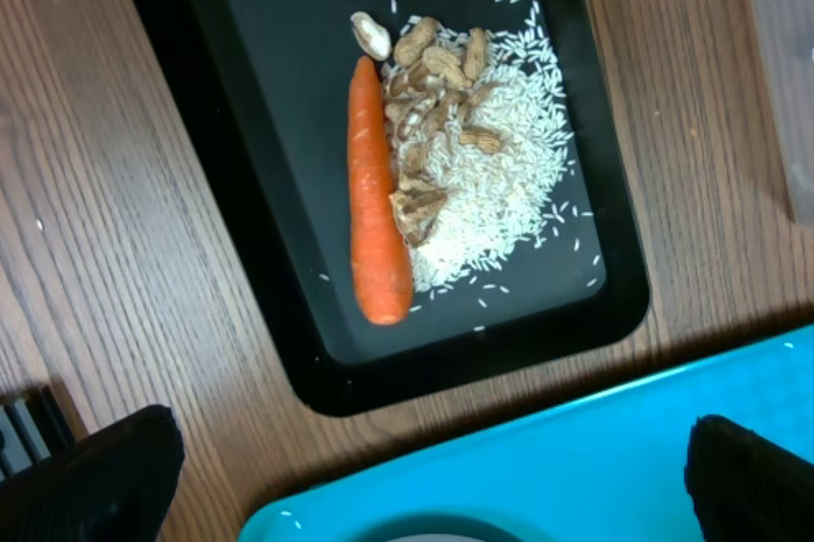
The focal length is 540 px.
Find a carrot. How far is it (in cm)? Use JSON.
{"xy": [380, 263], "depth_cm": 26.8}
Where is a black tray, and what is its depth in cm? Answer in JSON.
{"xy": [245, 10], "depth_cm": 26.7}
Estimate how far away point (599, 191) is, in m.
0.278
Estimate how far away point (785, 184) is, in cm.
28.8
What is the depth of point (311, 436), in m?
0.327
